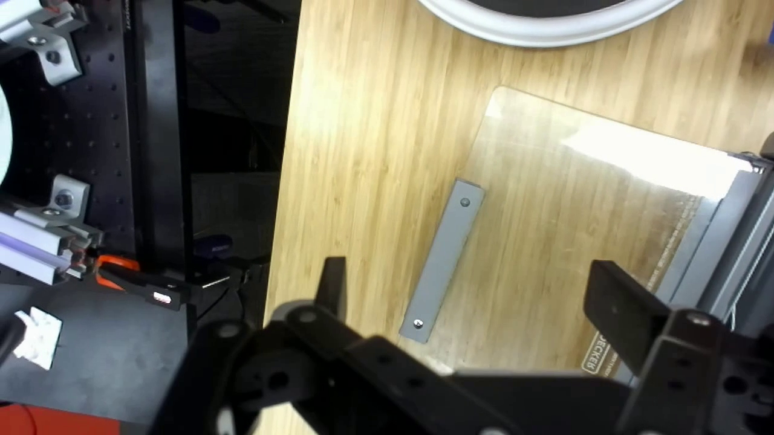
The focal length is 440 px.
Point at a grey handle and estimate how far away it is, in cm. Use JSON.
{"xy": [441, 263], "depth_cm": 33.2}
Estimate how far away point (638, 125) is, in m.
0.348
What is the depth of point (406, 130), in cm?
39.0
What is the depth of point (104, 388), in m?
0.451
